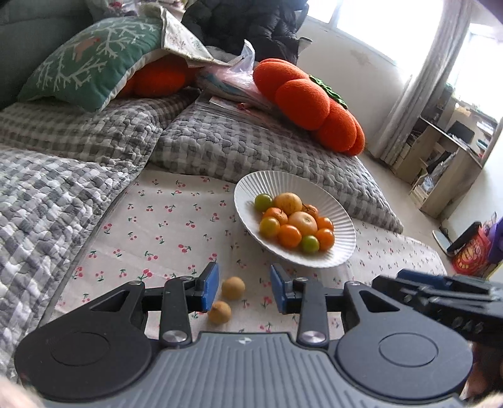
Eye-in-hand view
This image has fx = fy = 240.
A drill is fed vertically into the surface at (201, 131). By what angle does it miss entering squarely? about 6°
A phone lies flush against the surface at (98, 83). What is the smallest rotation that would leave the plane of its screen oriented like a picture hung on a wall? about 36°
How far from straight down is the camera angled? about 52°
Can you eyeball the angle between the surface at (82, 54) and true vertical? about 46°
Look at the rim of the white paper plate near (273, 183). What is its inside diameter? about 19 cm
